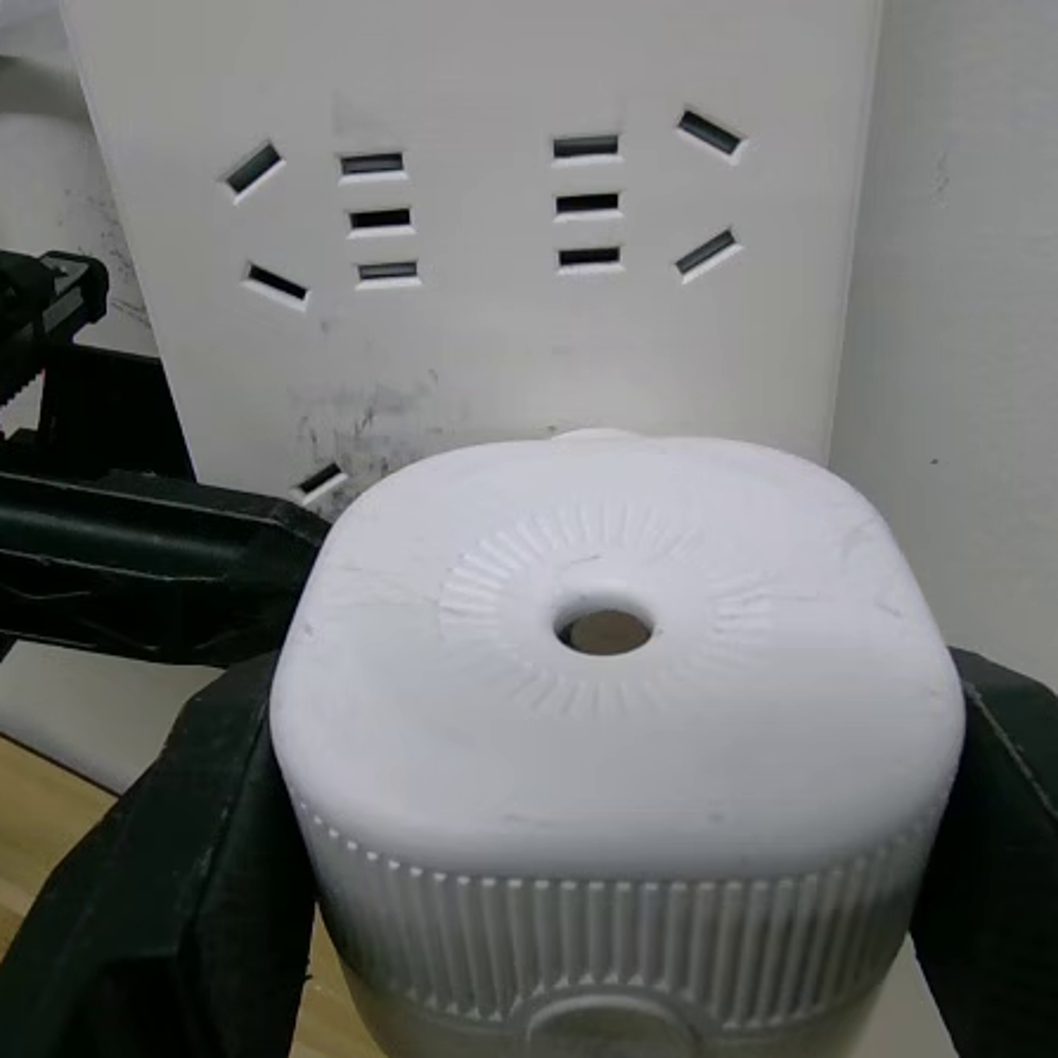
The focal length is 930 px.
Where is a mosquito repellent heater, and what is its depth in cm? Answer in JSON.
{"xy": [616, 699], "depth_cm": 7.2}
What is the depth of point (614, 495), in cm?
9.4
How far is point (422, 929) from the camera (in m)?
0.069
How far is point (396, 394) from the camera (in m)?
0.124
